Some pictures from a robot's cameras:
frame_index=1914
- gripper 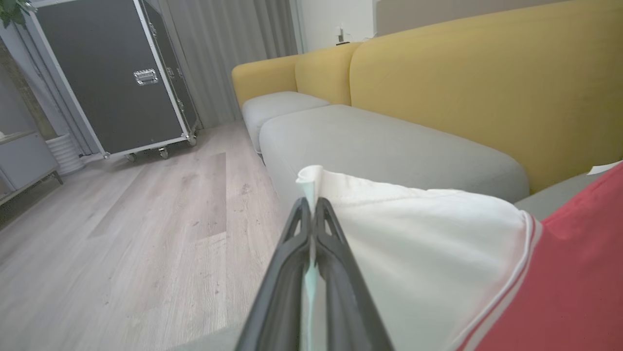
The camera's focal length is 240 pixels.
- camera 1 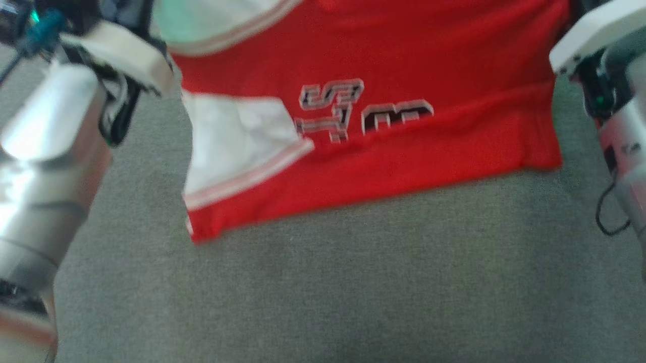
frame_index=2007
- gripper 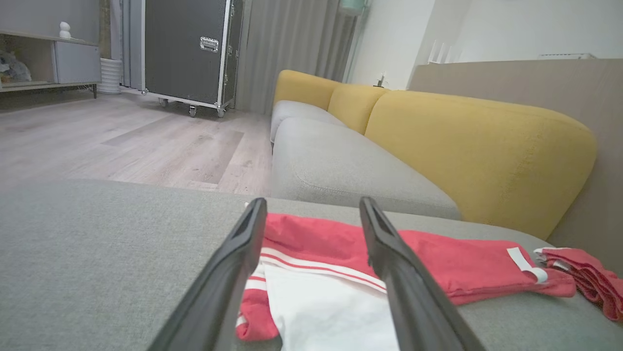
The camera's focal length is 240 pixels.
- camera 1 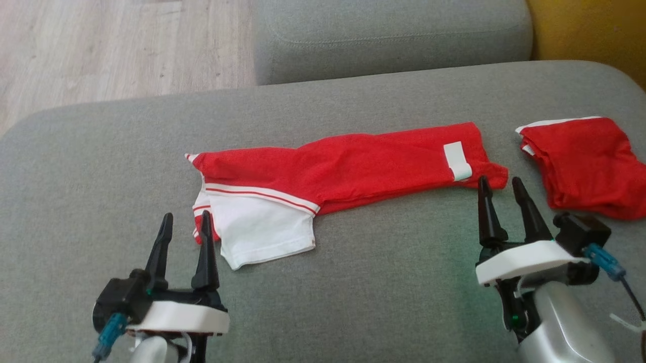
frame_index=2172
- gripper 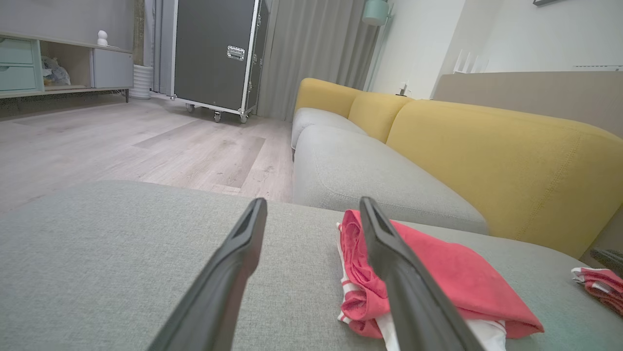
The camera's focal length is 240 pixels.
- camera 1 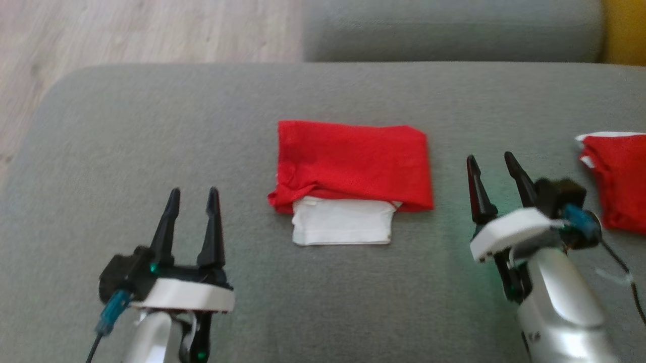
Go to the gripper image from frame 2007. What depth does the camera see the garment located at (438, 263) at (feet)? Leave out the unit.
1.0
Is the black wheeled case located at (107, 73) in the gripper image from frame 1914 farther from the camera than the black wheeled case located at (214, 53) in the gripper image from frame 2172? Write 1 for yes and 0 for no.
0
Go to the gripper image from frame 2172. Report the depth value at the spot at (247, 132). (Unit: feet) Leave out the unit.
7.9
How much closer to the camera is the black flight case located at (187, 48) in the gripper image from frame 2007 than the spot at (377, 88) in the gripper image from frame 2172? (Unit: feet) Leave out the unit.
2.8
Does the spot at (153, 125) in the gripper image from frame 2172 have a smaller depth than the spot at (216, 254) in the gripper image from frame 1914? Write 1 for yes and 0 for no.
0
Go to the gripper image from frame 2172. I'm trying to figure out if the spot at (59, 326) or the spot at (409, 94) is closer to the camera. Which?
spot at (59, 326)
